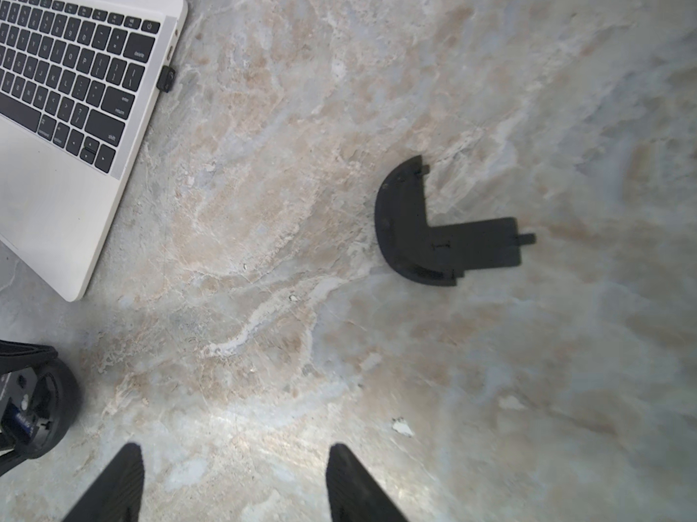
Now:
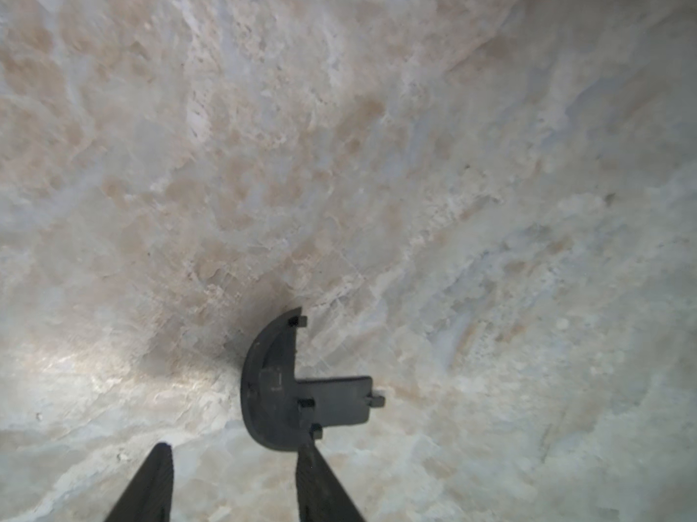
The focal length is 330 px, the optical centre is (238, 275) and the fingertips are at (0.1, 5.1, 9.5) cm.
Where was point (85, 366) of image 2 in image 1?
[272, 229]
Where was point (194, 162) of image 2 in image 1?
[337, 90]
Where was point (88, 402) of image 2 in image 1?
[272, 255]
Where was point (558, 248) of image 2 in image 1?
out of view
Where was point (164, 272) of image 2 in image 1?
[320, 159]
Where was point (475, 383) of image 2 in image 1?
[678, 213]
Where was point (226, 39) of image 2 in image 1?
[352, 22]
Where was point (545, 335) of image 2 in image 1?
out of view
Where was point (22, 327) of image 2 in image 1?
[241, 208]
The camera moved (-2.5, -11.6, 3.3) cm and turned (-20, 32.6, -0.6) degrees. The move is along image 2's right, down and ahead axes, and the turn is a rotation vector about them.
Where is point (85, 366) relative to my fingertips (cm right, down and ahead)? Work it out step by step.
Same point in image 1: (272, 229)
Lens distortion: small
Without the rotation = (272, 229) rotated by (20, -32.6, 0.6) degrees = (62, 81)
Shift in y = 81 - 366 = -285 px
Pixels from centre = 81 - 275 = -194 px
Depth = (focal length * move down - pixels from centre * move ahead) / shift = (330 * (-11.6) - (-194) * 3.3) / (-285) = (-3828 - (-640.2)) / (-285) = -3187.8 / (-285) = 11.2 cm
Right of the camera ≈ -5.2 cm
Down from the camera ≈ 2.9 cm
Offset = (right, down, depth) - fingertips = (-5.2, 2.9, 11.2) - (0.1, 5.1, 9.5) = (-5.3, -2.2, 1.7) cm
Between the fingers? no
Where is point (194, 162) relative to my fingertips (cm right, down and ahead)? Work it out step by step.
Same point in image 1: (337, 90)
Lens distortion: small
Without the rotation = (337, 90) rotated by (20, -32.6, 0.6) degrees = (146, -105)
Shift in y = -105 - 162 = -267 px
Pixels from centre = -105 - 275 = -380 px
Depth = (focal length * move down - pixels from centre * move ahead) / shift = (330 * (-11.6) - (-380) * 3.3) / (-267) = (-3828 - (-1254)) / (-267) = -2574 / (-267) = 9.6 cm
Right of the camera ≈ -1.3 cm
Down from the camera ≈ -3.1 cm
Offset = (right, down, depth) - fingertips = (-1.3, -3.1, 9.6) - (0.1, 5.1, 9.5) = (-1.4, -8.2, 0.1) cm
Between the fingers? no
